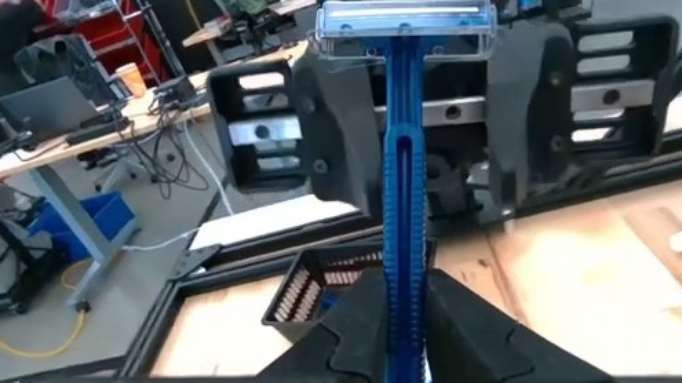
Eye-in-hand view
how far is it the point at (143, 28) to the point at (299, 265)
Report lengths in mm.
The distance is about 4265 millimeters.
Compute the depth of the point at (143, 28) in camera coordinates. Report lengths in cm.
Approximately 409.6 centimeters.
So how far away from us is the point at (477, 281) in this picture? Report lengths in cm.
Somewhere near 44.4 centimeters.
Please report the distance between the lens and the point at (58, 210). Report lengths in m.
Looks like 2.590 meters.
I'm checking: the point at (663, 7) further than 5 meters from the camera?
No.
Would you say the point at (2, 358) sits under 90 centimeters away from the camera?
No.
